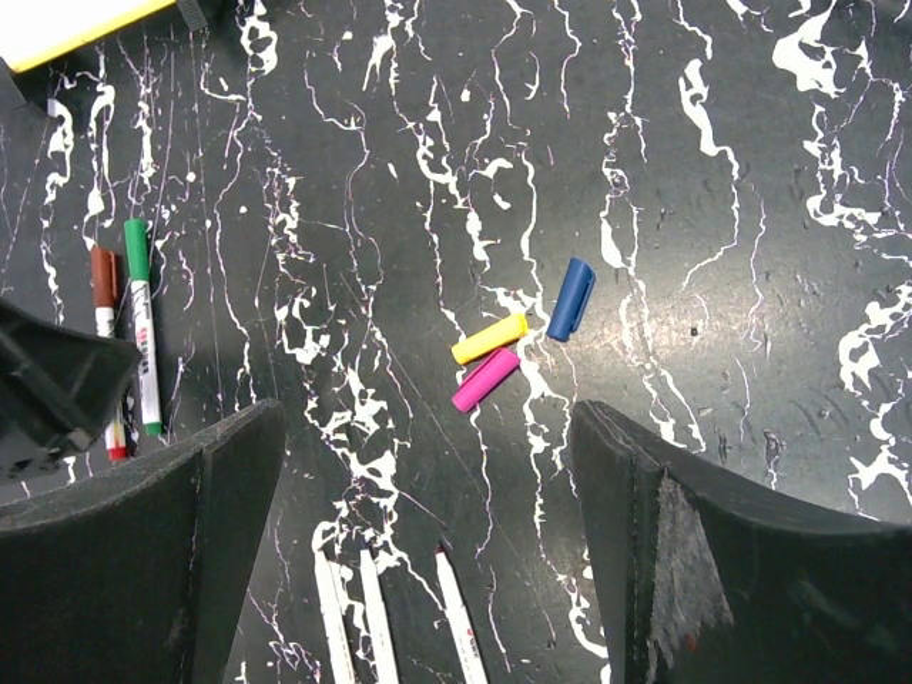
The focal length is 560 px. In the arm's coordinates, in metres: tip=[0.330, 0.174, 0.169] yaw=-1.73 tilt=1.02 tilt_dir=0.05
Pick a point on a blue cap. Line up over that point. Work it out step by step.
Blue cap: at (580, 277)
Going straight down, the gripper lands at: (527, 408)
Error right in the image: about 0.030 m
Error up in the image: about 0.067 m
Image right, in the arm's axes = (cos(yaw), sin(yaw)) = (cos(-1.73), sin(-1.73)) = (-0.159, -0.987)
Image up, in the arm's axes = (-sin(yaw), cos(yaw)) = (0.987, -0.159)
Move = error right * image right + error up * image up = 0.030 * (-0.159, -0.987) + 0.067 * (0.987, -0.159) = (0.061, -0.040) m
Target = tip + move = (0.330, 0.174) + (0.061, -0.040) = (0.391, 0.134) m
Distance to move = sqrt(0.061^2 + (-0.040)^2) = 0.073 m
Lined up before moving (within 0.02 m)? 0.073 >= 0.02, so no
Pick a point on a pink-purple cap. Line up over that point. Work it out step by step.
Pink-purple cap: at (502, 362)
Going straight down, the gripper lands at: (527, 408)
Error right in the image: about -0.011 m
Error up in the image: about 0.024 m
Image right, in the arm's axes = (cos(yaw), sin(yaw)) = (cos(-1.73), sin(-1.73)) = (-0.159, -0.987)
Image up, in the arm's axes = (-sin(yaw), cos(yaw)) = (0.987, -0.159)
Move = error right * image right + error up * image up = -0.011 * (-0.159, -0.987) + 0.024 * (0.987, -0.159) = (0.025, 0.007) m
Target = tip + move = (0.330, 0.174) + (0.025, 0.007) = (0.355, 0.181) m
Distance to move = sqrt(0.025^2 + 0.007^2) = 0.026 m
Lined up before moving (within 0.02 m)? 0.026 >= 0.02, so no
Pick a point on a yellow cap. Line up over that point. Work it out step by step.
Yellow cap: at (510, 328)
Going straight down, the gripper lands at: (527, 408)
Error right in the image: about -0.007 m
Error up in the image: about 0.041 m
Image right, in the arm's axes = (cos(yaw), sin(yaw)) = (cos(-1.73), sin(-1.73)) = (-0.159, -0.987)
Image up, in the arm's axes = (-sin(yaw), cos(yaw)) = (0.987, -0.159)
Move = error right * image right + error up * image up = -0.007 * (-0.159, -0.987) + 0.041 * (0.987, -0.159) = (0.042, 0.000) m
Target = tip + move = (0.330, 0.174) + (0.042, 0.000) = (0.372, 0.174) m
Distance to move = sqrt(0.042^2 + 0.000^2) = 0.042 m
Lined up before moving (within 0.02 m)? 0.042 >= 0.02, so no
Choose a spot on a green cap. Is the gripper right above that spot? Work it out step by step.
Green cap: at (134, 228)
Going straight down, the gripper lands at: (527, 408)
Error right in the image: about -0.253 m
Error up in the image: about 0.117 m
Image right, in the arm's axes = (cos(yaw), sin(yaw)) = (cos(-1.73), sin(-1.73)) = (-0.159, -0.987)
Image up, in the arm's axes = (-sin(yaw), cos(yaw)) = (0.987, -0.159)
Move = error right * image right + error up * image up = -0.253 * (-0.159, -0.987) + 0.117 * (0.987, -0.159) = (0.156, 0.231) m
Target = tip + move = (0.330, 0.174) + (0.156, 0.231) = (0.486, 0.405) m
Distance to move = sqrt(0.156^2 + 0.231^2) = 0.279 m
Lined up (within 0.02 m)? 0.279 >= 0.02, so no
